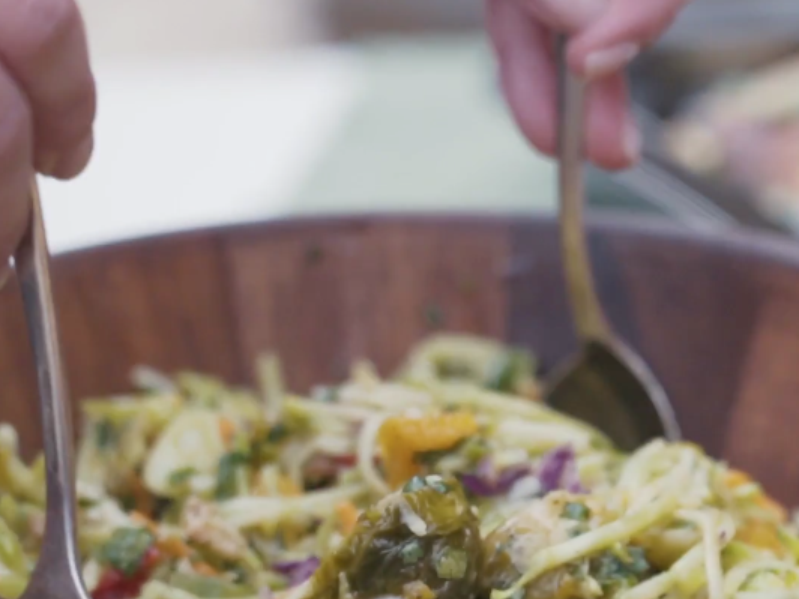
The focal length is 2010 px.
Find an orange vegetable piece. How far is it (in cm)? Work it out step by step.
Pixel: (419, 442)
Edges: (383, 458), (470, 415)
Size in pixels = √((470 - 383)² + (458 - 415)²) = 97 px
Physical size ≈ 2.3 cm
Distance = focal length · physical size / size in pixels = 2010 · 2.3 / 97 = 47.7 cm
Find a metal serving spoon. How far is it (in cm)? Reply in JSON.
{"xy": [57, 437], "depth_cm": 41.8}
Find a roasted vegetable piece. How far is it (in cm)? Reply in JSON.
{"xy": [400, 557], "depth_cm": 40.8}
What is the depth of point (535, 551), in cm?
43.3
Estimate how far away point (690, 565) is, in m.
0.434
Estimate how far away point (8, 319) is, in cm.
50.1
